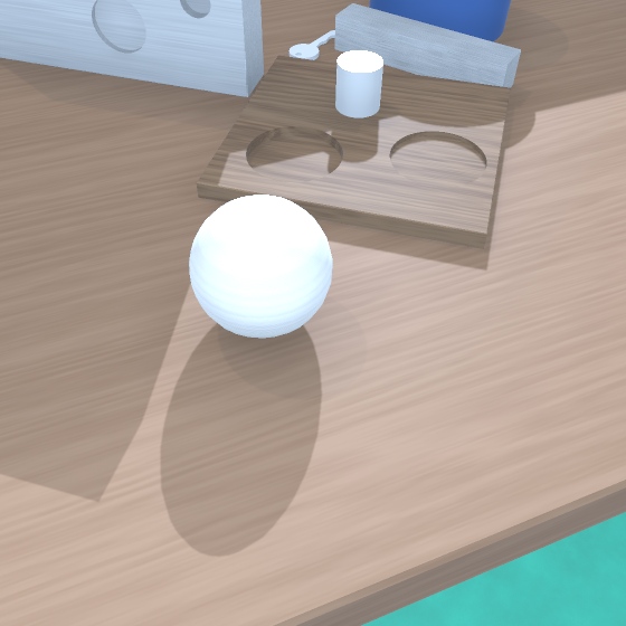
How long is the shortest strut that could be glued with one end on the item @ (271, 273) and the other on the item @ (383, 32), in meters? 0.192
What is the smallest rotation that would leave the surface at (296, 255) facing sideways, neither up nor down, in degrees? 41
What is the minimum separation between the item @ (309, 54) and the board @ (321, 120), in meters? 0.012
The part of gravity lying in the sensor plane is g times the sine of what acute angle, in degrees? 43
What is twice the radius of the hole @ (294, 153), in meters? 0.051
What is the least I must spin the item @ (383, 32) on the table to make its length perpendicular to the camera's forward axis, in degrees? 33
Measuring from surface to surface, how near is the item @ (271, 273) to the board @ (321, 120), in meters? 0.043
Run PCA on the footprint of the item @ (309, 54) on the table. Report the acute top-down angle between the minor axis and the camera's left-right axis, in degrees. 27
